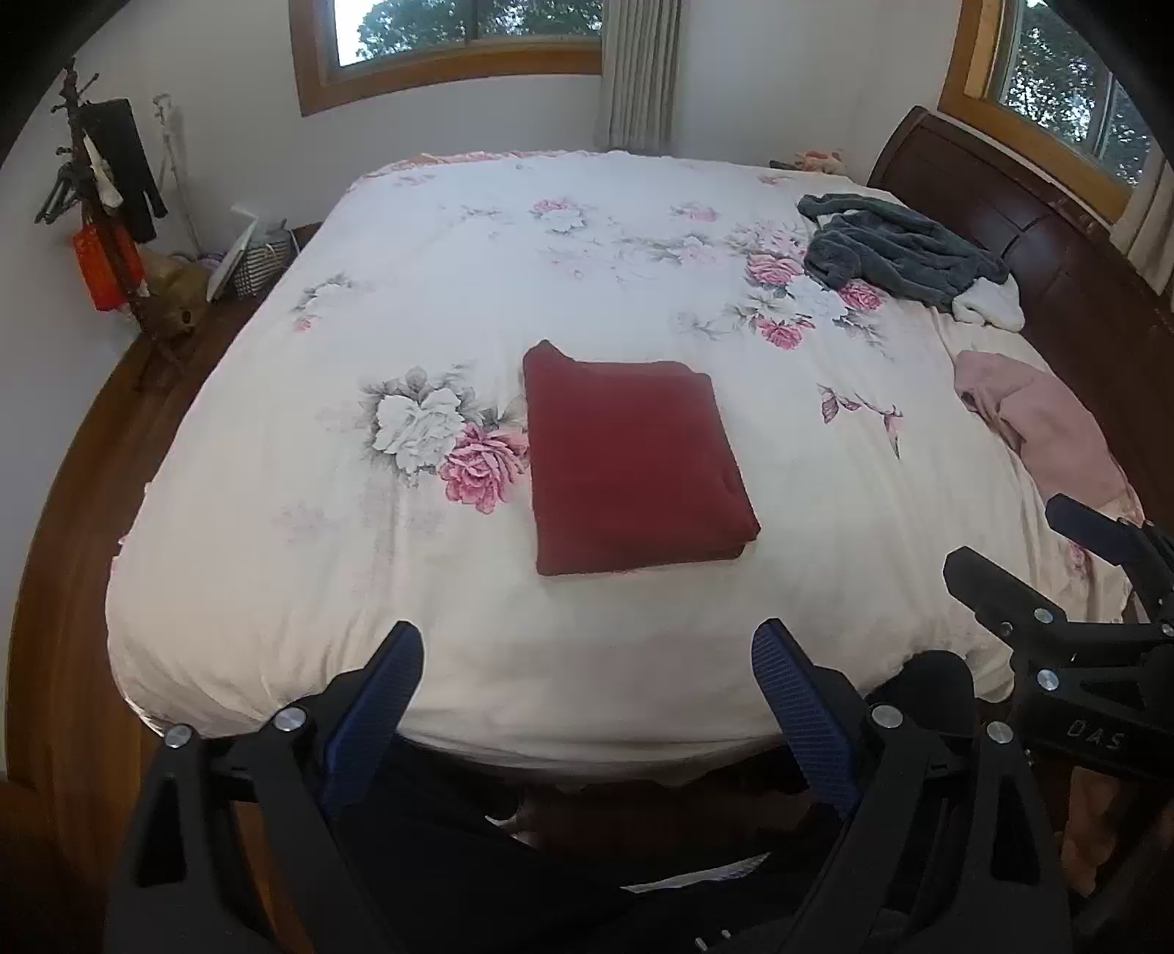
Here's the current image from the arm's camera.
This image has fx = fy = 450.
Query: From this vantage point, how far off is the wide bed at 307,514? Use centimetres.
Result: ~46.8cm.
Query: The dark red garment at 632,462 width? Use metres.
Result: ~0.235m.
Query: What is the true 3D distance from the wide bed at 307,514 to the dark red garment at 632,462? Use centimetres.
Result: ~38.9cm.
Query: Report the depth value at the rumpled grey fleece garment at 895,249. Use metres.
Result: ~0.778m.
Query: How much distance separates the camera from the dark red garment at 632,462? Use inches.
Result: ~19.3in.
